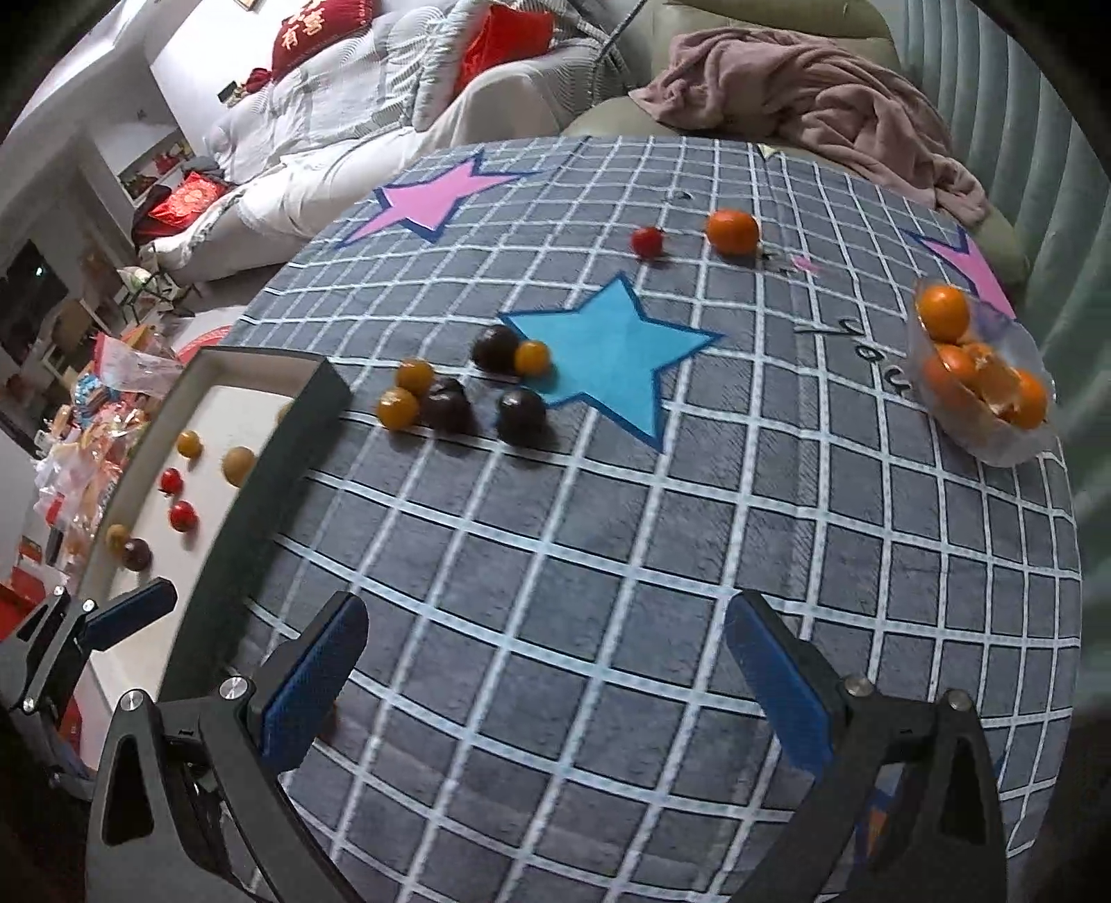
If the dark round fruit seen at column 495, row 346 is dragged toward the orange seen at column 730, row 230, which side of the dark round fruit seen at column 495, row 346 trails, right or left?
Left.
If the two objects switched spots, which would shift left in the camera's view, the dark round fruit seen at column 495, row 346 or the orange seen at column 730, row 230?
The orange.
